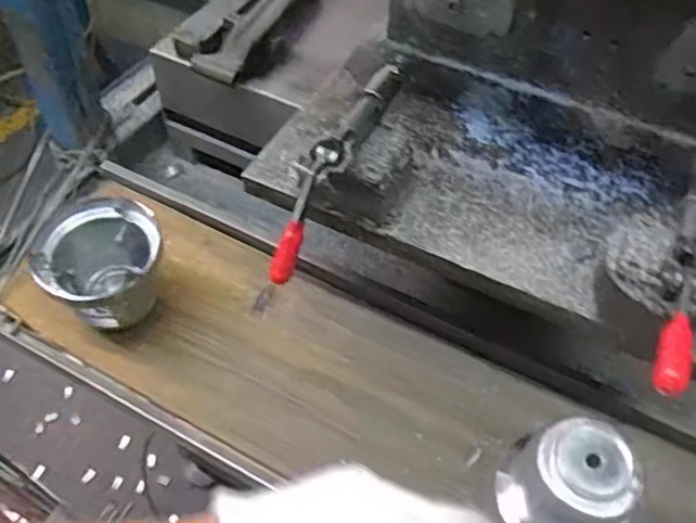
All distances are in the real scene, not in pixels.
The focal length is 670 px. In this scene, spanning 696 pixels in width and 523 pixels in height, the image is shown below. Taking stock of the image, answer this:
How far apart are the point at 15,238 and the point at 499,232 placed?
0.413 meters

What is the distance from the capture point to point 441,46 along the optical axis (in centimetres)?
56.2

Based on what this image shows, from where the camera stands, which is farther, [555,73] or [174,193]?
[174,193]

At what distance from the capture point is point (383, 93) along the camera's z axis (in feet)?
1.406

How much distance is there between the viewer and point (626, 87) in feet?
1.711

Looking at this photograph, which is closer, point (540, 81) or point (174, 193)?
point (540, 81)

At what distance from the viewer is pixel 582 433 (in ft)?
1.357

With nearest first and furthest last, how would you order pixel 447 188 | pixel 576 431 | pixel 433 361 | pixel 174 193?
pixel 576 431, pixel 447 188, pixel 433 361, pixel 174 193

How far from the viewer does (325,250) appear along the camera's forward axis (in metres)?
0.671

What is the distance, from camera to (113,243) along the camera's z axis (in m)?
0.526

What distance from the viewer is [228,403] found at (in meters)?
0.527

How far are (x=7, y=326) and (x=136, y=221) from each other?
13.5 cm

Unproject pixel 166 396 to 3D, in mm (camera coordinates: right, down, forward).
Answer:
(-143, 106, 529)

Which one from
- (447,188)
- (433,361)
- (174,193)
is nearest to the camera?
(447,188)

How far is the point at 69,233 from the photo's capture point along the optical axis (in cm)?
50.4

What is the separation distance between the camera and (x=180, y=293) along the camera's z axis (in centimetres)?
55.9

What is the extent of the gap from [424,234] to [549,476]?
16.9 cm

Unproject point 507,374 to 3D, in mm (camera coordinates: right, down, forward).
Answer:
(124, 88, 522)

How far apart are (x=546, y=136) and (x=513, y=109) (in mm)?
39

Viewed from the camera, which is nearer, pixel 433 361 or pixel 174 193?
pixel 433 361

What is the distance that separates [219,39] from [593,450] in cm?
47.1

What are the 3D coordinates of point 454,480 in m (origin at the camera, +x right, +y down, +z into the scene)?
(0.076, 0.155, 0.478)

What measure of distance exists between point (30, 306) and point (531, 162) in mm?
412
